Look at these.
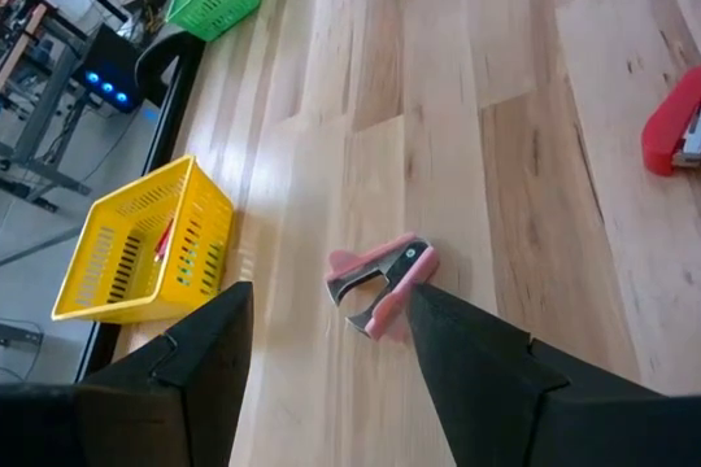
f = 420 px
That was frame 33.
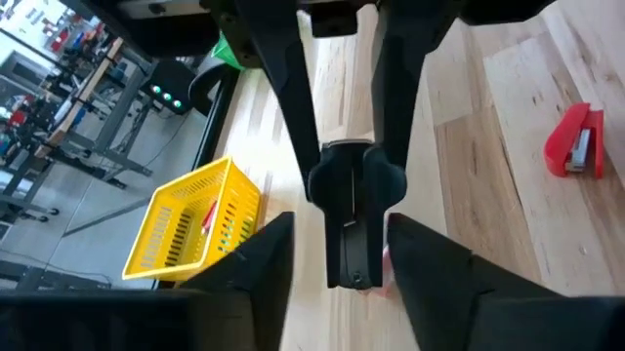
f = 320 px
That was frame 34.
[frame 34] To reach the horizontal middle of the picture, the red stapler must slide left.
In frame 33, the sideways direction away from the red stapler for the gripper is left.
